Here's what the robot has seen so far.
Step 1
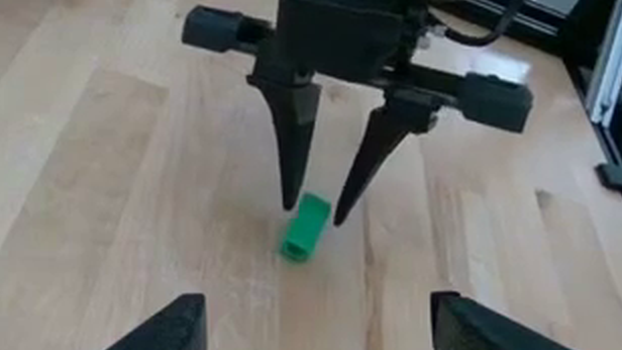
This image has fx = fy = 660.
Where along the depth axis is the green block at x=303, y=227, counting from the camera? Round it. 36 cm
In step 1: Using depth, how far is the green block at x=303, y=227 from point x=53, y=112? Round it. 16 cm
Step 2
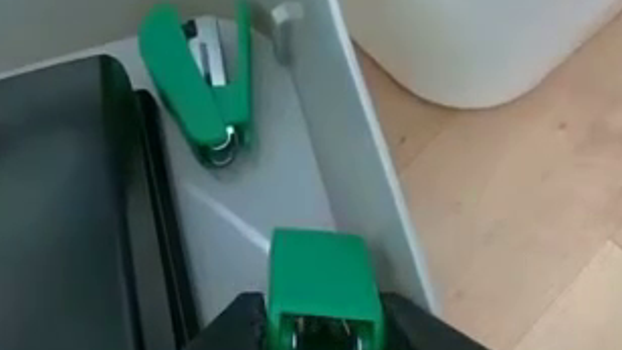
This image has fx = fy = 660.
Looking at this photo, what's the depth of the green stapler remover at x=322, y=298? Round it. 10 cm
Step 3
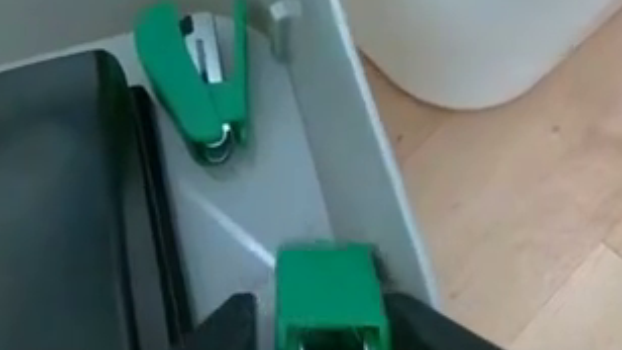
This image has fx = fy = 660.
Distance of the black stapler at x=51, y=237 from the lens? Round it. 11 cm
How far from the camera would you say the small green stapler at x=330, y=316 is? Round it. 10 cm
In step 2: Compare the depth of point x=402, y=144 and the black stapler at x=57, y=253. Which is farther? point x=402, y=144
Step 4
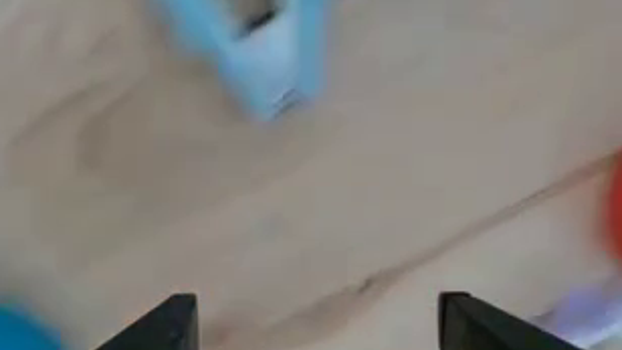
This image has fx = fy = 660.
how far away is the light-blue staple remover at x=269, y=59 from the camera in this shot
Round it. 18 cm
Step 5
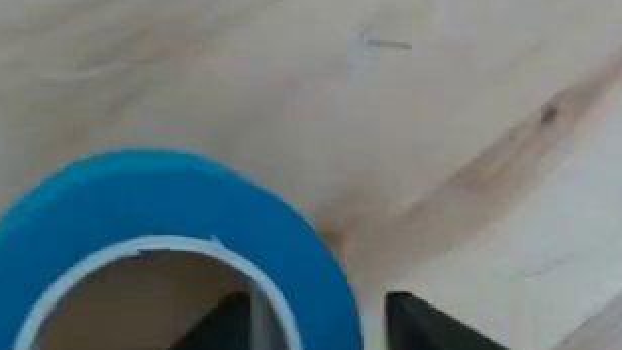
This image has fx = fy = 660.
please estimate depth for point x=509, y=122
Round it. 13 cm
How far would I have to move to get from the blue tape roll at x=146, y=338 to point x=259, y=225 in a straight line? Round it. 3 cm
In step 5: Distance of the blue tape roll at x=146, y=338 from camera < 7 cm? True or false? false
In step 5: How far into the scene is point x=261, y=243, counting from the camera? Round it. 9 cm
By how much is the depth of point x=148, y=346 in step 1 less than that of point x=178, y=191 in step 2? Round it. 8 cm
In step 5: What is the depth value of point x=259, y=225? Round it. 9 cm
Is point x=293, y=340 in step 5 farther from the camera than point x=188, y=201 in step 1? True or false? false
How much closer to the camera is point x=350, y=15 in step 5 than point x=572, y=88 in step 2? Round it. 6 cm
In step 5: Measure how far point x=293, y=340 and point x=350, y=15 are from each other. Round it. 6 cm
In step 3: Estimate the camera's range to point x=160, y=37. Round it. 15 cm
